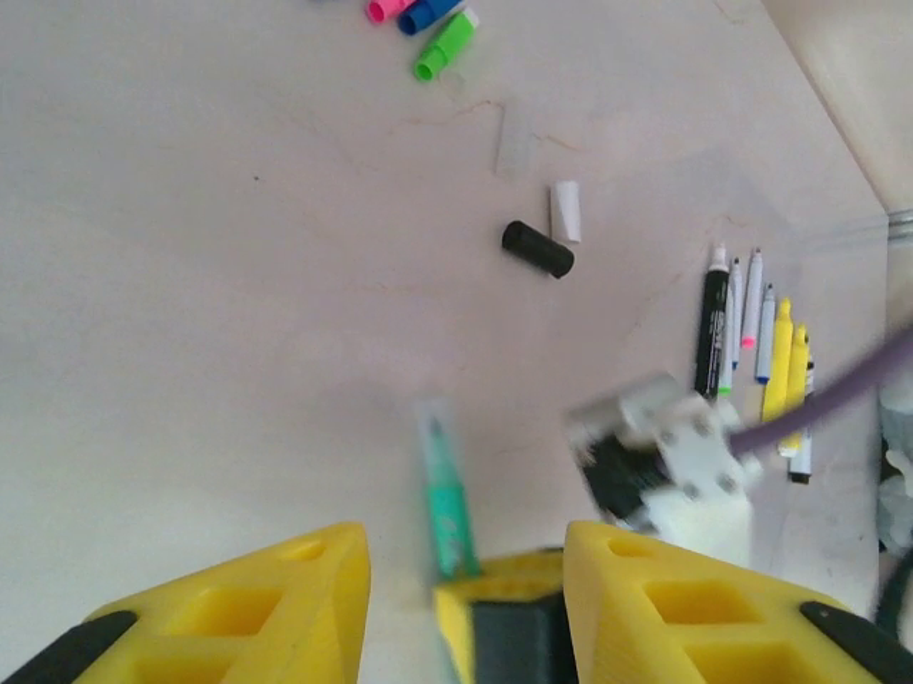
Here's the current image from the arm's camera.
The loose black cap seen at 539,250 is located one hundred ninety-six millimetres from the end effector's fingertips.
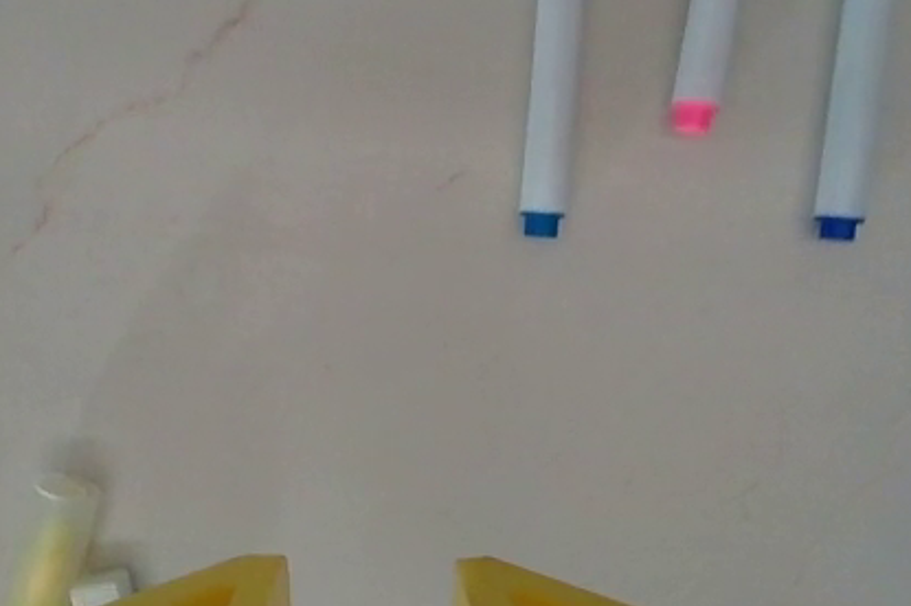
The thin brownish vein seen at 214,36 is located one hundred forty millimetres from the end effector's fingertips.
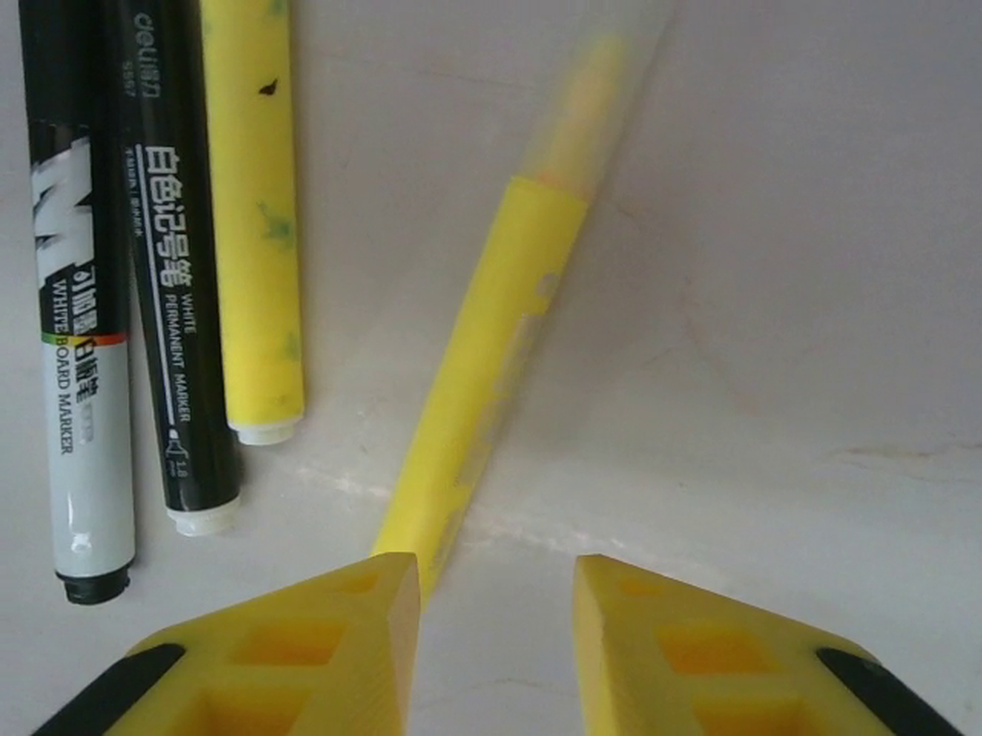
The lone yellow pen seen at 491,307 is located forty-seven millimetres from the end effector's fingertips.
